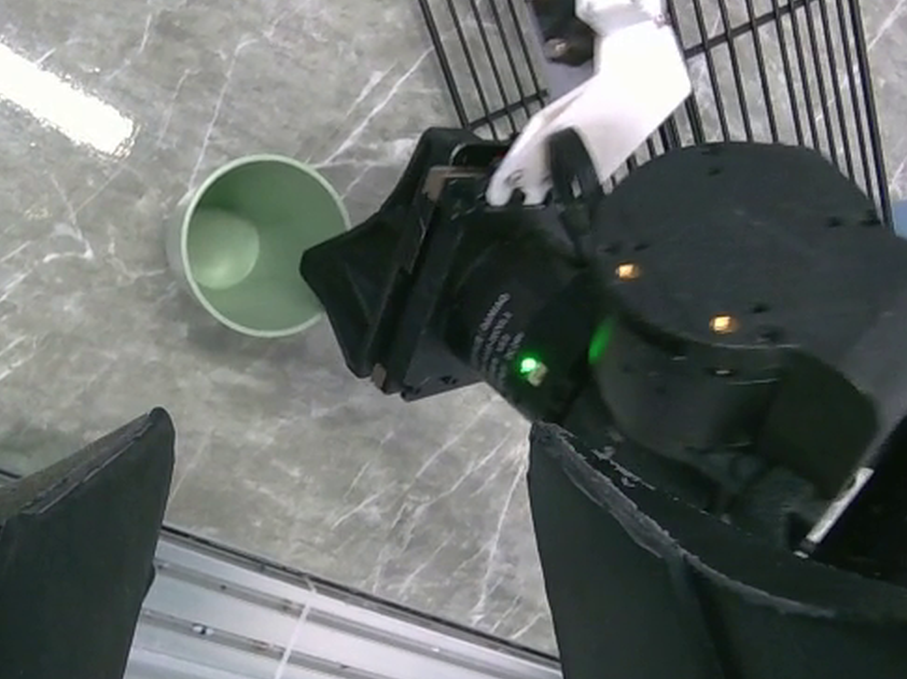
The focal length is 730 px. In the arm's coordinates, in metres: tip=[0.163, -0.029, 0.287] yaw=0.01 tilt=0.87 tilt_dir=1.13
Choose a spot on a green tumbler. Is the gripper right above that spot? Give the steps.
Green tumbler: pixel (237, 237)
Going straight down, the gripper lands at: (134, 320)
Offset right in the picture ≈ 0.050 m
Offset up in the picture ≈ 0.045 m
Picture right, in the arm's axes = (cos(yaw), sin(yaw)) = (cos(0.01), sin(0.01)) = (1.000, 0.010)
Picture up, in the arm's axes = (-sin(yaw), cos(yaw)) = (-0.010, 1.000)
Move = offset right * picture right + offset up * picture up = 0.050 * (1.000, 0.010) + 0.045 * (-0.010, 1.000) = (0.050, 0.045) m
Goal = tip + move = (0.163, -0.029) + (0.050, 0.045) = (0.213, 0.016) m
Length of the move = sqrt(0.050^2 + 0.045^2) = 0.067 m
Lined up (within 0.02 m)? 0.067 >= 0.02, so no
